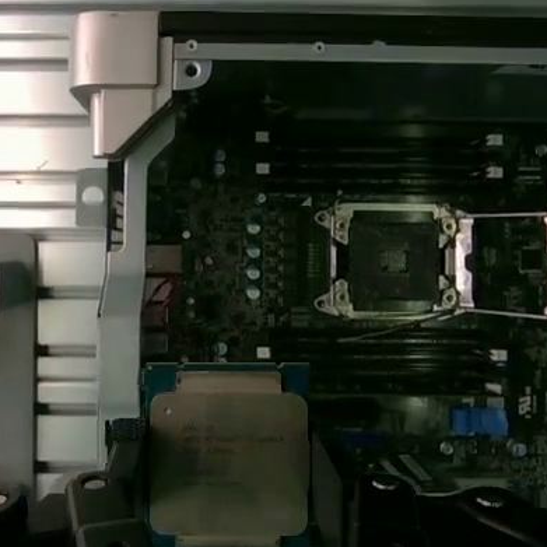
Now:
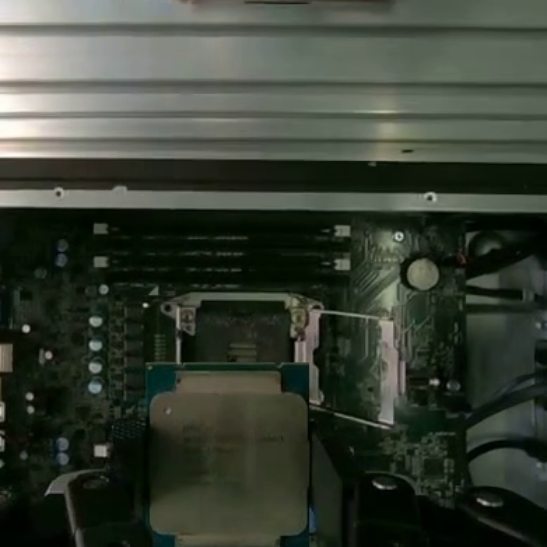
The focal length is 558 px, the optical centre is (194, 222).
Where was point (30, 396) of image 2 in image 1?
[190, 301]
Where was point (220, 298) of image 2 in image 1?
[371, 208]
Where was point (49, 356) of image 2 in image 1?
[210, 261]
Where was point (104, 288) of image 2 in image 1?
[261, 197]
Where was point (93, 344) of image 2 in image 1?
[250, 252]
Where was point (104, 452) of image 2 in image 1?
[267, 353]
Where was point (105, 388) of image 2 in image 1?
[261, 295]
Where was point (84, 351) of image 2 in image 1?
[239, 260]
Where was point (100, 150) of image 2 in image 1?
hidden
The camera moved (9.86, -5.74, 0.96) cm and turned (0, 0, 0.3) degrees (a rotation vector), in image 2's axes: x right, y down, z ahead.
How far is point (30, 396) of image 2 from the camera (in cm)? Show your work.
Same point in image 1: (190, 301)
Lens distortion: small
With the camera's turn undone = (190, 301) rotated by (0, 0, -0.3) degrees = (190, 301)
Shift in x = 190 - 30 = 160 px
Pixels from centre = 190 - 194 = -4 px
Depth = (focal length * move right - pixels from centre * move ahead) / shift = (558 * 9.86 - (-4) * 0.96) / 160 = (5501.88 - (-3.84)) / 160 = 5505.72 / 160 = 34.4 cm
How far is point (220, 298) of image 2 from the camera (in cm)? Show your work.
Same point in image 1: (371, 208)
Lens distortion: small
With the camera's turn undone = (371, 208) rotated by (0, 0, -0.3) degrees = (371, 207)
Shift in x = 371 - 220 = 151 px
Pixels from centre = 371 - 194 = 177 px
Depth = (focal length * move right - pixels from centre * move ahead) / shift = (558 * 9.86 - 177 * 0.96) / 151 = (5501.88 - 169.92) / 151 = 5331.96 / 151 = 35.3 cm
